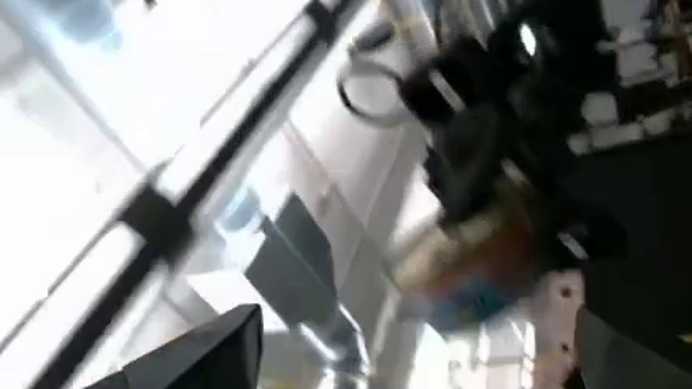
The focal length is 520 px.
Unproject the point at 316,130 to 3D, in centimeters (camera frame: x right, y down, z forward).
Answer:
(-15.5, -34.5, 289.1)

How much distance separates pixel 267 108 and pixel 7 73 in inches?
32.46

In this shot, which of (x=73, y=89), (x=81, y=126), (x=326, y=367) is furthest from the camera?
(x=326, y=367)

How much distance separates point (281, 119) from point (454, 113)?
4.797 ft

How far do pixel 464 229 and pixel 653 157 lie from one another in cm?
177.3

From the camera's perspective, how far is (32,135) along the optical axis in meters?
1.704

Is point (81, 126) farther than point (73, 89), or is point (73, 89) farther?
point (81, 126)

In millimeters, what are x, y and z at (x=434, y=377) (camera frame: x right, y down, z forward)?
(555, 1146, 3122)

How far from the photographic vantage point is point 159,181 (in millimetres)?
1299

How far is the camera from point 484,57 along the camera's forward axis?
301 mm

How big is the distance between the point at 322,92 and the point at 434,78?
8.961 feet

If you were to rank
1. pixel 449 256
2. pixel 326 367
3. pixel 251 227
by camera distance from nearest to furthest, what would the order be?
pixel 449 256 < pixel 251 227 < pixel 326 367

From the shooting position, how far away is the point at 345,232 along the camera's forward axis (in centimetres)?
296.7

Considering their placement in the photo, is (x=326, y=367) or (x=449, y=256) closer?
(x=449, y=256)

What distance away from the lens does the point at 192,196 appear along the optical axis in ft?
4.375

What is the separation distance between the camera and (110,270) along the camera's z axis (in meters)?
1.208

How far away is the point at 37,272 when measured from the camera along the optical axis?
5.310 ft

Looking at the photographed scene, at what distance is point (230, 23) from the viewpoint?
2.396 metres

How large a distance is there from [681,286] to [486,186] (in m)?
1.691

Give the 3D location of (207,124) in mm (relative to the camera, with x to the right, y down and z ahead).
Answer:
(-379, -190, 1463)

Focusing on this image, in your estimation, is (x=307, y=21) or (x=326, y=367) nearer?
(x=307, y=21)

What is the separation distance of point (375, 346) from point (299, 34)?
176.0 cm

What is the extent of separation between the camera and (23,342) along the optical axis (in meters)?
1.222
